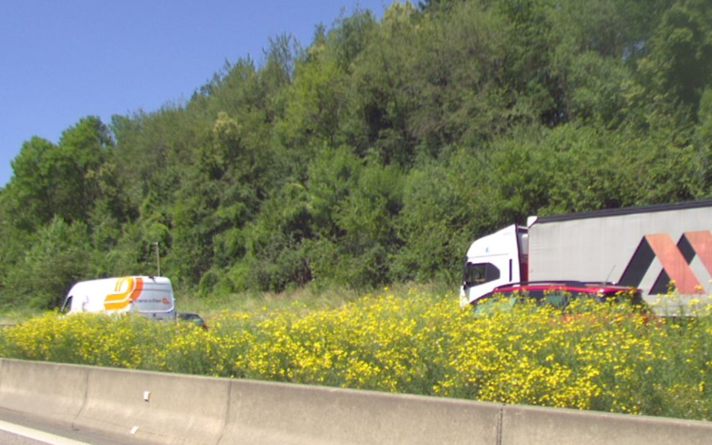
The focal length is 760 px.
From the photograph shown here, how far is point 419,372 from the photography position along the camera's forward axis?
6451mm

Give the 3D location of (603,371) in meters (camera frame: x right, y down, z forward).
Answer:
(1.89, 1.10, 5.67)

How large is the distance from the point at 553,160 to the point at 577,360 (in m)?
30.2

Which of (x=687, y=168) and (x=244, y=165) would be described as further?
(x=244, y=165)

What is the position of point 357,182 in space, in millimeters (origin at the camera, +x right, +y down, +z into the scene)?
(99, -2277, 46366)

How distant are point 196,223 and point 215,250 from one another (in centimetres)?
521

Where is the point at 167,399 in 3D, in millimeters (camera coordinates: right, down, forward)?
(-2187, 1996, 8744)

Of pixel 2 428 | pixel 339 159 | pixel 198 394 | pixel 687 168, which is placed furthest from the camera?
pixel 339 159

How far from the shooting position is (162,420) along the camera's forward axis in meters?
8.61

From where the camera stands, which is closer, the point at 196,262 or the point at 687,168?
the point at 687,168

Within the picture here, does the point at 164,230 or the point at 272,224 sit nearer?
the point at 272,224

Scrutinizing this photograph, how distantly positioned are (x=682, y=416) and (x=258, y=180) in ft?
205

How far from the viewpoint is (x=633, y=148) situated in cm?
3467

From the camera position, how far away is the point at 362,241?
146 ft

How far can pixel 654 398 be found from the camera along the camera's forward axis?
512 cm

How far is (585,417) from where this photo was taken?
480cm

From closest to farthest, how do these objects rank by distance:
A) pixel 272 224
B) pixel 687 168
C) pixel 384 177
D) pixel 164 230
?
pixel 687 168 < pixel 384 177 < pixel 272 224 < pixel 164 230

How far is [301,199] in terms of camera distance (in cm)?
5325

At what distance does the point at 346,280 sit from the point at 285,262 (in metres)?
7.43

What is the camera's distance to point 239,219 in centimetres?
6290

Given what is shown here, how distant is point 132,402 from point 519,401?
5.50 meters

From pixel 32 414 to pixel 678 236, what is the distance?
15.9m

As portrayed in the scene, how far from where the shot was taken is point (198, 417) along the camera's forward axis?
322 inches
